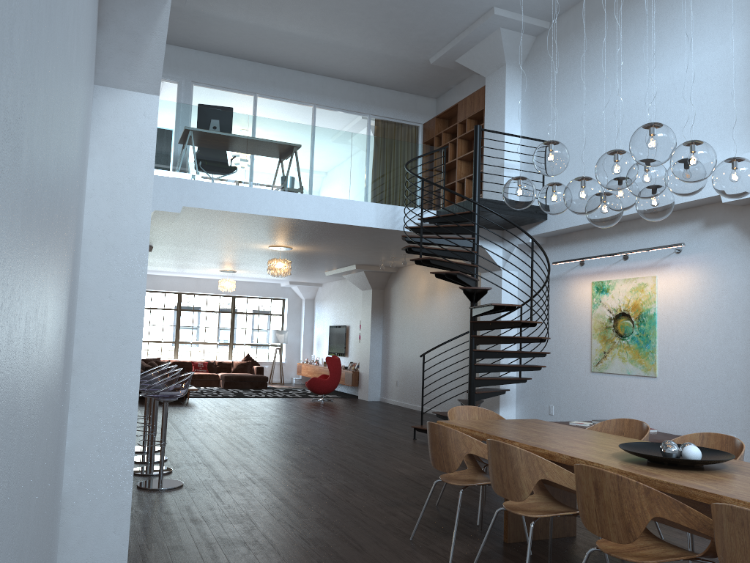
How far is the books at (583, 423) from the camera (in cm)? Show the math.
Edge pixels: (568, 423), (593, 424)
Real size ≈ 30.1 cm
Apparent size = sqrt((593 - 568)^2 + (424 - 423)^2) = 25 px
Focal length ≈ 650 px
Distance from the camera = focal length * real size / apparent size = 650 * 30.1 / 25 = 782.6 cm
